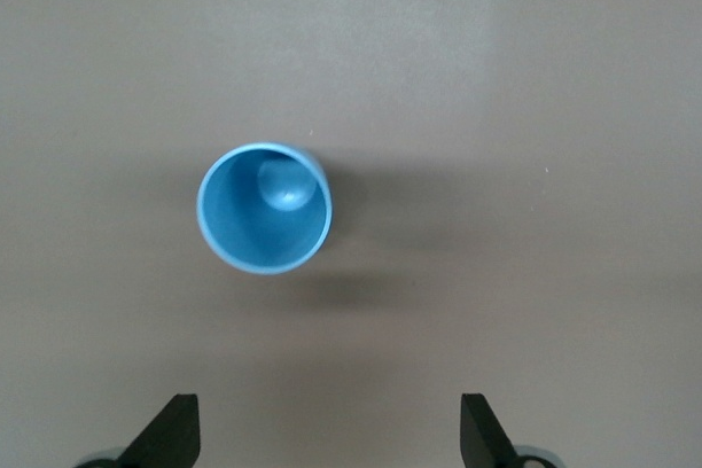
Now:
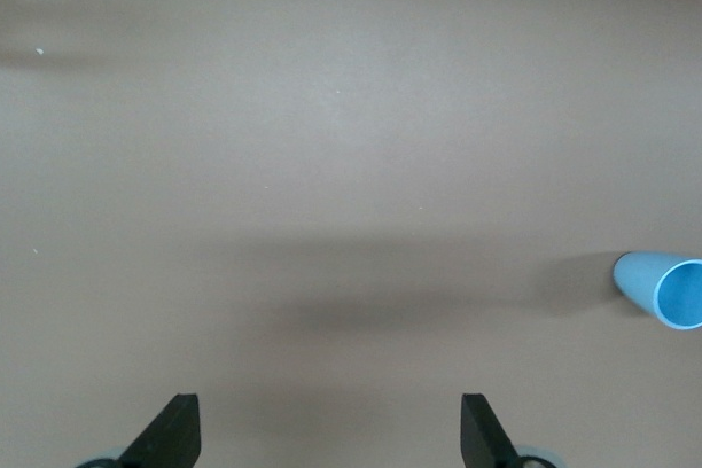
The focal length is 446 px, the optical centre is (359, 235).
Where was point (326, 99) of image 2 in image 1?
out of view
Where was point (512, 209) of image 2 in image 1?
[683, 180]
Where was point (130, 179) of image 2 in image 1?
[88, 124]
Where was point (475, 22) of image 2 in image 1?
out of view
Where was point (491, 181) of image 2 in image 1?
[659, 137]
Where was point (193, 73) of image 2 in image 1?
out of view
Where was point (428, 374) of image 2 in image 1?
[530, 409]
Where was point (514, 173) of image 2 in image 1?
[696, 125]
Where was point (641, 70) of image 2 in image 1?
out of view
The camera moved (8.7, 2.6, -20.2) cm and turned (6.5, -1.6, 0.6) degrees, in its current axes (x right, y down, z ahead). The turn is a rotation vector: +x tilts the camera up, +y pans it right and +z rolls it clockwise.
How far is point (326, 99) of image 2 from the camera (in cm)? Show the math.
In image 1: out of view, so can't triangulate
Estimated depth ≈ 54.2 cm
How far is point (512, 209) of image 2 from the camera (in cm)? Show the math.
In image 1: (683, 180)
Lens distortion: small
Without the rotation = (683, 180) rotated by (-6.5, 1.6, -0.6) degrees = (699, 227)
Shift in x = 699 − 512 = 187 px
Pixels from centre = 699 − 359 = 340 px
Depth = (focal length × move right − pixels from centre × move ahead) ÷ shift = (446 × 8.7 − 340 × (-20.2)) ÷ 187 = (3880.2 − (-6868)) ÷ 187 = 10748.2 ÷ 187 = 57.5 cm
